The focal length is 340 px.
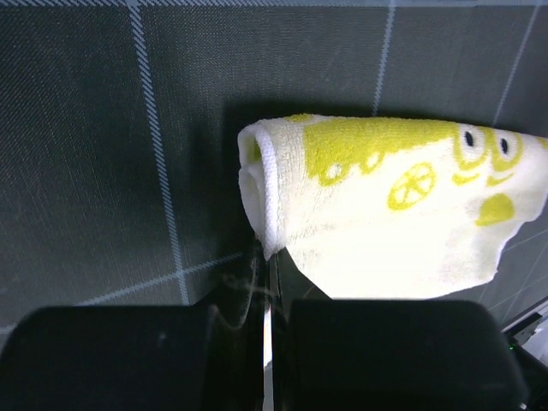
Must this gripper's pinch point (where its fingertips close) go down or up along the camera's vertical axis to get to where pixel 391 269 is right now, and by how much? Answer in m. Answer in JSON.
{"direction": "down", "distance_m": 0.021}

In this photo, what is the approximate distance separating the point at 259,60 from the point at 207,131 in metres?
0.033

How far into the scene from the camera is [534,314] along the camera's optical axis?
0.538 metres

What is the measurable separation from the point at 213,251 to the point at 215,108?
0.067 meters

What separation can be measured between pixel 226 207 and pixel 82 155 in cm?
6.0

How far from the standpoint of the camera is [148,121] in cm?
11.7

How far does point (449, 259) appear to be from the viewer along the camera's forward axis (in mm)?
240

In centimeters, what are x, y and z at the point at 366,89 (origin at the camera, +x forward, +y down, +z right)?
(15.6, -5.5, 4.3)

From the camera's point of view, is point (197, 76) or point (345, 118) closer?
point (197, 76)

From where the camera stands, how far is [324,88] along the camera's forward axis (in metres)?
0.145

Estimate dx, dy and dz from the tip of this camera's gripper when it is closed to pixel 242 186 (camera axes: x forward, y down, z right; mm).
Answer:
(-16, -27, -9)

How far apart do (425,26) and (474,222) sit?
0.138 m

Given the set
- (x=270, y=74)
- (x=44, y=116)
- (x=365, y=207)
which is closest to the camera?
(x=44, y=116)

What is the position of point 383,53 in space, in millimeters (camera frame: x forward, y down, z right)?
(151, -69, 49)

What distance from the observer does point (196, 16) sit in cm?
10.8

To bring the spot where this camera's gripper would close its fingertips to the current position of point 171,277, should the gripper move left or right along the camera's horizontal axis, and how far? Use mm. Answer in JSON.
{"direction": "left", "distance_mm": 44}

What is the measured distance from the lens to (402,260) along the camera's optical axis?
0.211 m

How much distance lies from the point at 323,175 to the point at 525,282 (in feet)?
1.468

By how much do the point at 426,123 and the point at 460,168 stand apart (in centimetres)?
3.6

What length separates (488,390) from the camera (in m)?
0.029

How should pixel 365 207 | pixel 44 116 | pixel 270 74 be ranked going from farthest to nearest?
pixel 365 207, pixel 270 74, pixel 44 116

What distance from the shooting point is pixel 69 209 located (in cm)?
11.8

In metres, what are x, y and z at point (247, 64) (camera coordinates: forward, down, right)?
(0.124, -0.053, -0.010)

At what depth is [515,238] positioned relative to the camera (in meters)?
0.339

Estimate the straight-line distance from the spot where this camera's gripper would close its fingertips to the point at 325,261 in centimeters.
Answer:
3.8

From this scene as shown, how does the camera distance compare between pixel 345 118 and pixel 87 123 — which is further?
pixel 345 118
